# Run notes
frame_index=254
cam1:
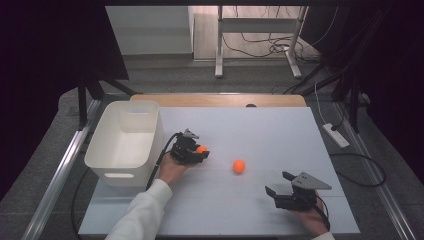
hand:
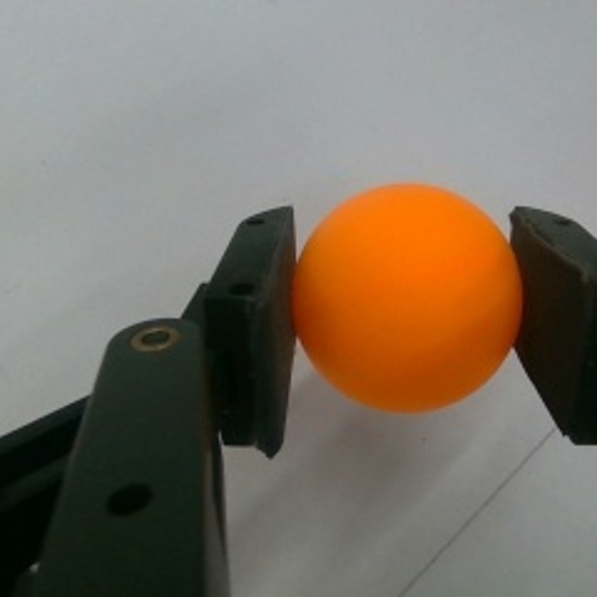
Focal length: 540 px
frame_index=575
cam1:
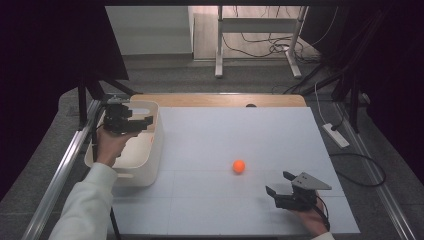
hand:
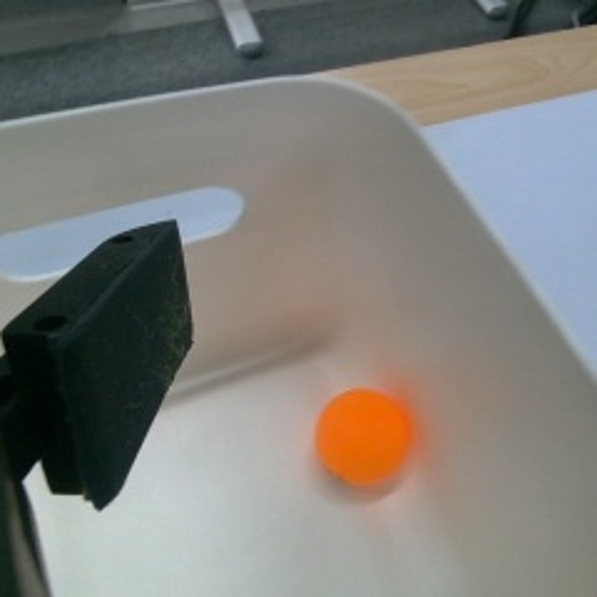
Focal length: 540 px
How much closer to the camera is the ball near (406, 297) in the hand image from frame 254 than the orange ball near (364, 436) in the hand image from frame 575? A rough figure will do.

15 cm

